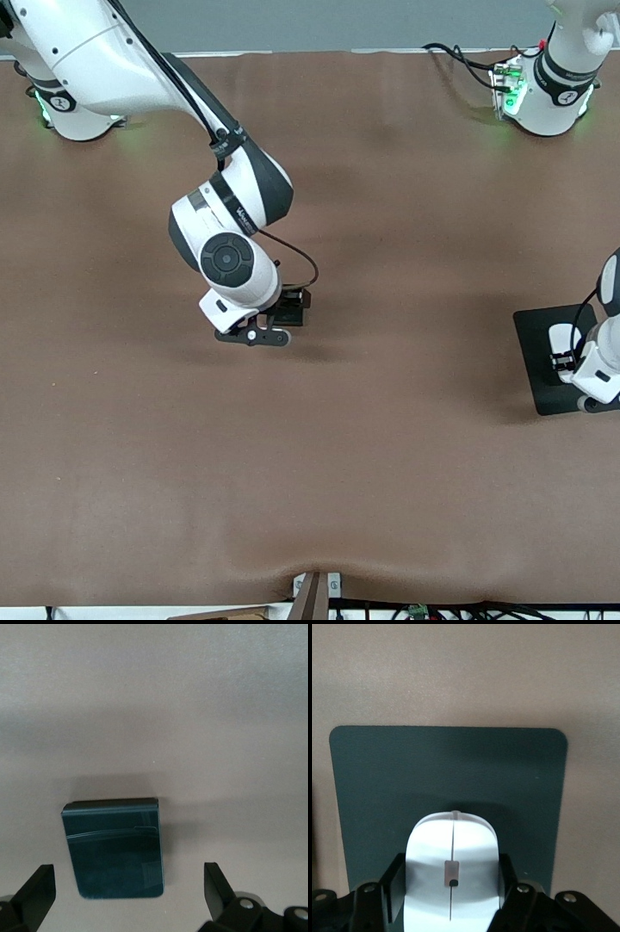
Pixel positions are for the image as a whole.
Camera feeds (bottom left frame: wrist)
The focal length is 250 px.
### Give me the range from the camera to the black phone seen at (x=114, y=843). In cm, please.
Depth: 18.5 cm.

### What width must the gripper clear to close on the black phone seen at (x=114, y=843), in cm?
Maybe 6.8 cm.

